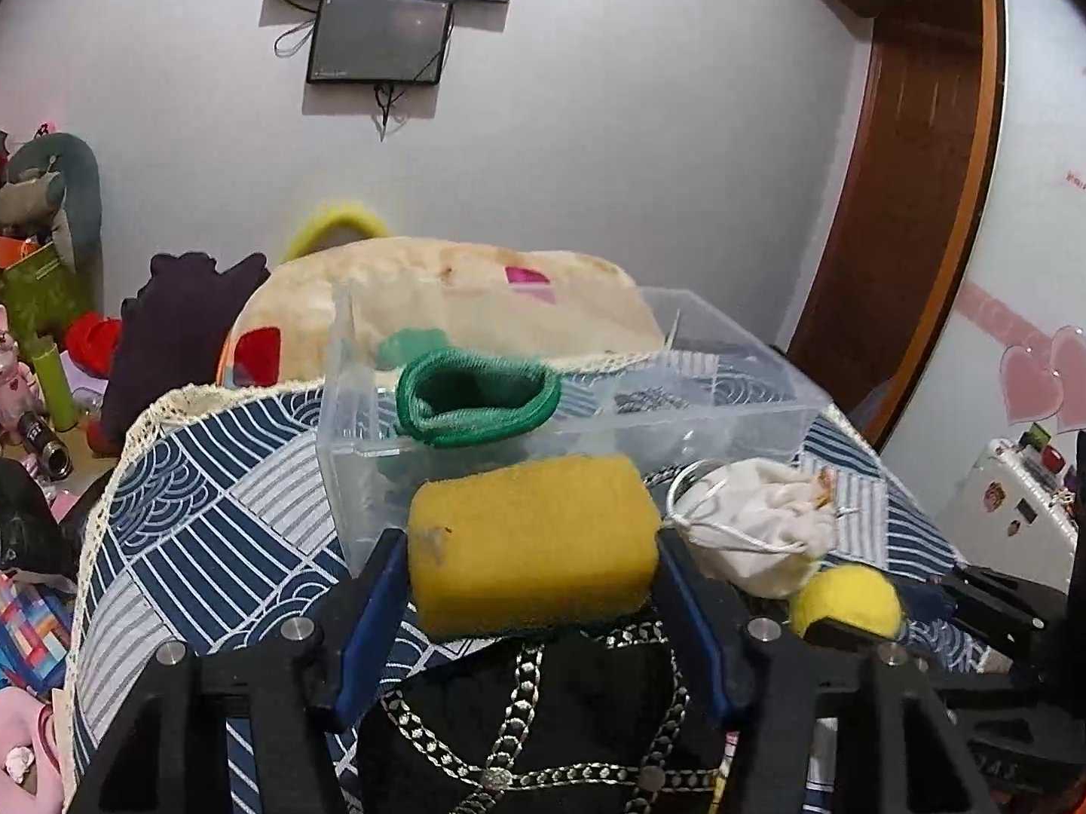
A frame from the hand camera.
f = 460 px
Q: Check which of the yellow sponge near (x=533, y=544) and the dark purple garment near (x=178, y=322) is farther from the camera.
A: the dark purple garment
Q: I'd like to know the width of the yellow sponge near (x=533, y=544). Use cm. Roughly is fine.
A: about 4 cm
